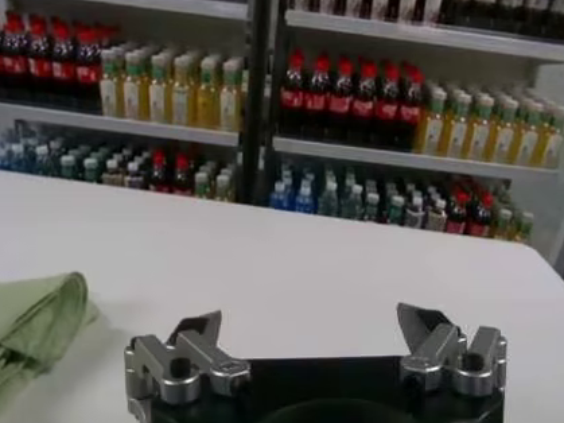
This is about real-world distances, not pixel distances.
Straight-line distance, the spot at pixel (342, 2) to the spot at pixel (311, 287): 3.4 feet.
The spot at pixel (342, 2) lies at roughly 4.2 feet from the camera.
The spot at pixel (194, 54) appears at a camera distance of 4.7 feet.
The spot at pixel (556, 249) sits 4.0 feet from the camera.
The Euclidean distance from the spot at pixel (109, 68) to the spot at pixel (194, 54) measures 0.8 feet.
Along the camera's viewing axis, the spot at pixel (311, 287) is 1.6 feet out.
